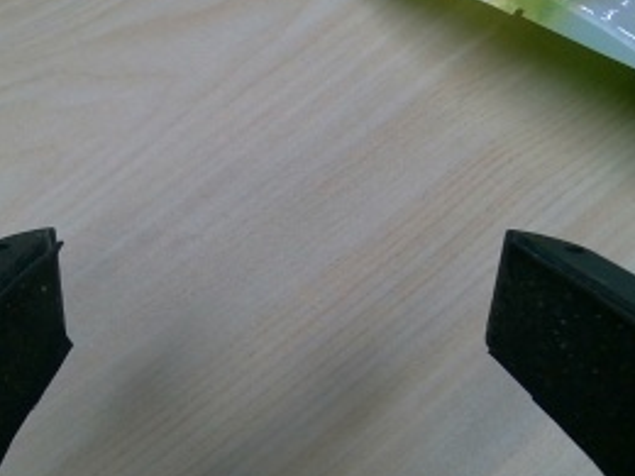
Point x=536, y=76 and point x=562, y=311: which one is nearer to the camera? Between point x=536, y=76 and point x=562, y=311, the one more in the foreground is point x=562, y=311.
What's the distance from my viewpoint to point x=504, y=140 (inches)? The camera's distance to point x=504, y=140 comes out to 6.3 inches.
Find the real distance, not the image one, between point x=413, y=37 and point x=108, y=76. [inches] The distance separating point x=413, y=37 and point x=108, y=76 is roughly 3.6 inches.
Would you say point x=413, y=37 lies more than 16 inches from where the camera is? True or false? false
I need to know which is nearer the camera, point x=74, y=335 or point x=262, y=76. Of point x=74, y=335 and point x=262, y=76, the shallower in depth is point x=74, y=335.
